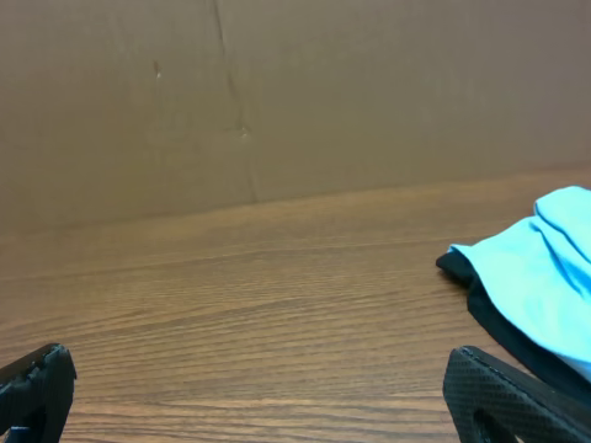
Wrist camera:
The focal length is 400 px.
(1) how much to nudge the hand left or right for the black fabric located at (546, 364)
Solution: Measured sideways from the fingers, the position of the black fabric located at (546, 364) is 20.5 cm to the right.
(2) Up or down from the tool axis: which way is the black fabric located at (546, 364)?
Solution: In gripper coordinates, pointing straight at the black fabric located at (546, 364) requires the gripper to move down.
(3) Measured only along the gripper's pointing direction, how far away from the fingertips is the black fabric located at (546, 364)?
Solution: The fingertips would draw even with the black fabric located at (546, 364) after a forward move of 14.4 cm.
